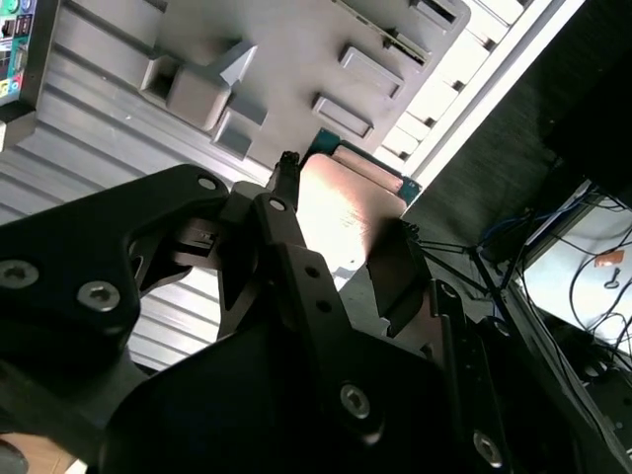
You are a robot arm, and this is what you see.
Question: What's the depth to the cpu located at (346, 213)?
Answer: About 14.7 cm.

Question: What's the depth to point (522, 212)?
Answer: About 137.0 cm.

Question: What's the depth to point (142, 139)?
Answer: About 38.7 cm.

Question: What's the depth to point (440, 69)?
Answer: About 34.5 cm.

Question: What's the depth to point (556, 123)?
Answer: About 120.0 cm.

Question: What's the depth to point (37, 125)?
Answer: About 38.0 cm.

